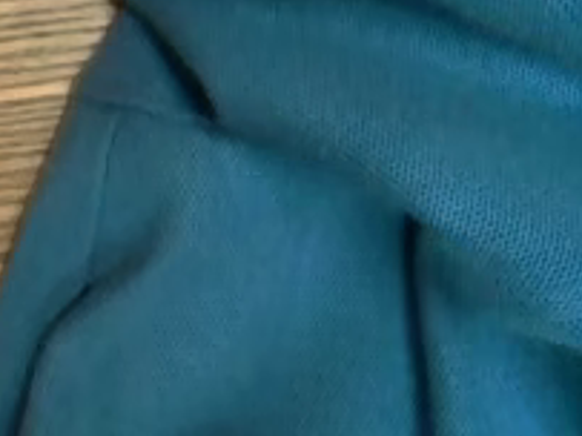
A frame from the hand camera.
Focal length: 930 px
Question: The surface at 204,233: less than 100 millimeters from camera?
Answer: Nope

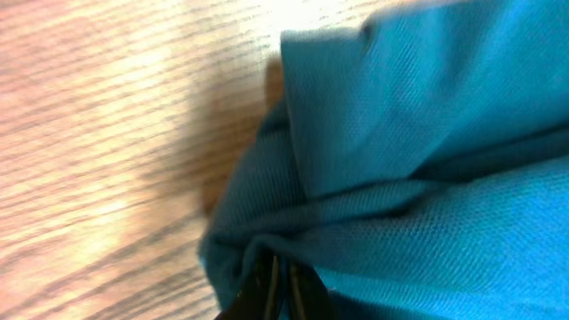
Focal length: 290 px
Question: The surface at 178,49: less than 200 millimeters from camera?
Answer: Yep

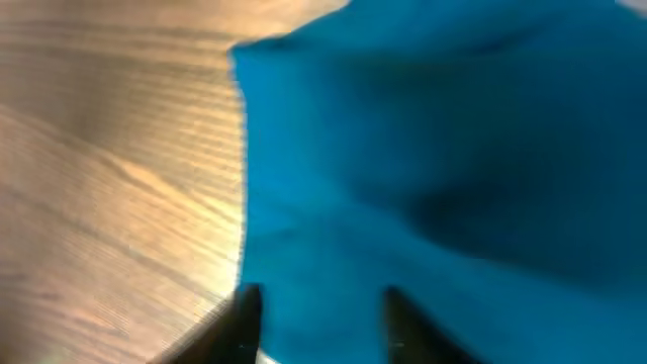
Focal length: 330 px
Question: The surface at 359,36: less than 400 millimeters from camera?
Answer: Yep

